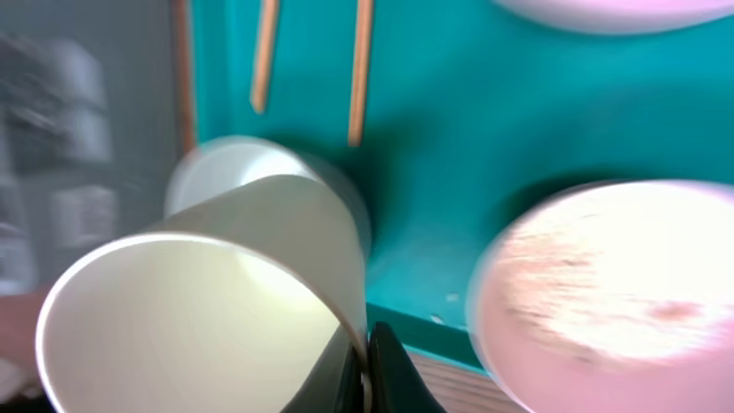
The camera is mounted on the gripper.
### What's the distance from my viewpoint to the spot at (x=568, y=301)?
~17.9 centimeters.

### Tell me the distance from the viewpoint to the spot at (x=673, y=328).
~16.6 centimeters.

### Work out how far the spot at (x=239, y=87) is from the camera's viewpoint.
~22.0 centimeters.

